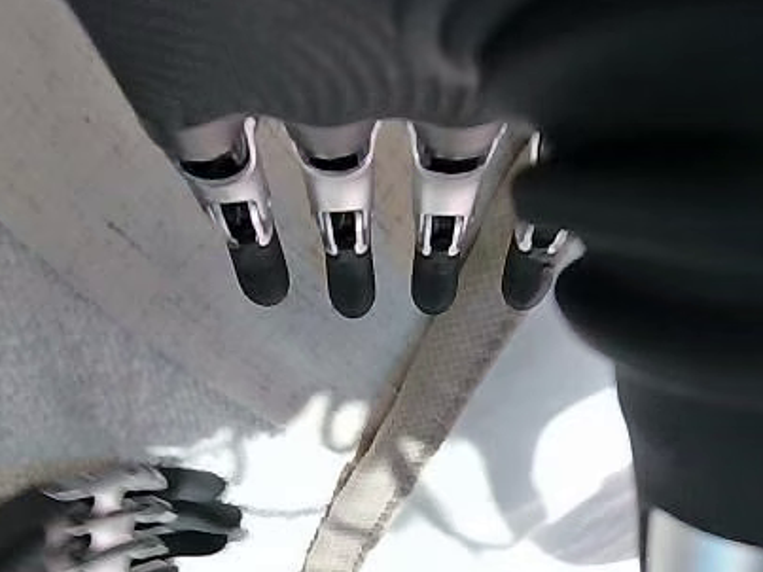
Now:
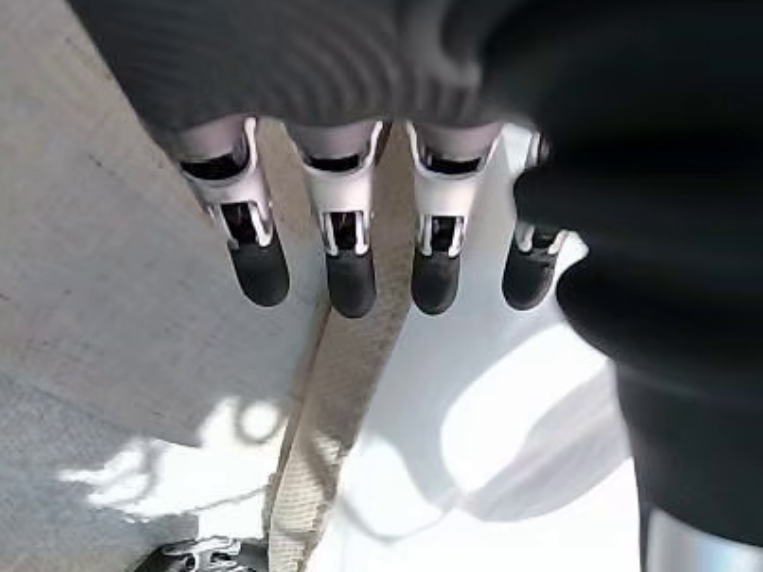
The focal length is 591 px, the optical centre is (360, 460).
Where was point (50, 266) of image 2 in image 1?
[184, 219]
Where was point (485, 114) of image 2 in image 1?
on the gripper
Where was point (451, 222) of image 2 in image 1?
on the gripper
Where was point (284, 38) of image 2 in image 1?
on the gripper
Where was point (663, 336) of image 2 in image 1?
on the gripper
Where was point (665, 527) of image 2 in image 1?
on the gripper
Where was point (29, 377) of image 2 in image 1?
[145, 335]
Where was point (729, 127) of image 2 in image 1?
on the gripper
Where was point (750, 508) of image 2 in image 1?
on the gripper
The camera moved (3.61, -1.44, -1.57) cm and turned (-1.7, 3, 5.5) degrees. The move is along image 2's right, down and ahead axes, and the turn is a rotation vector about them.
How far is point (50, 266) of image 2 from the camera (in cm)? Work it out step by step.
Match in image 1: (184, 219)
Lens distortion: small
Without the rotation = (184, 219) rotated by (1.7, -3, -5.5) degrees = (123, 214)
Parallax in x = 123 - 50 = 73 px
Pixels from centre = 123 - 360 = -237 px
Depth = (focal length * move right - pixels from centre * move ahead) / parallax = (591 * 3.61 - (-237) * (-1.57)) / 73 = (2133.51 - 372.09) / 73 = 1761.42 / 73 = 24.1 cm
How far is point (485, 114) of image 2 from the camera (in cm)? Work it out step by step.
Match in image 1: it moves with the camera, so can't triangulate
Depth by eye ≈ 6.5 cm
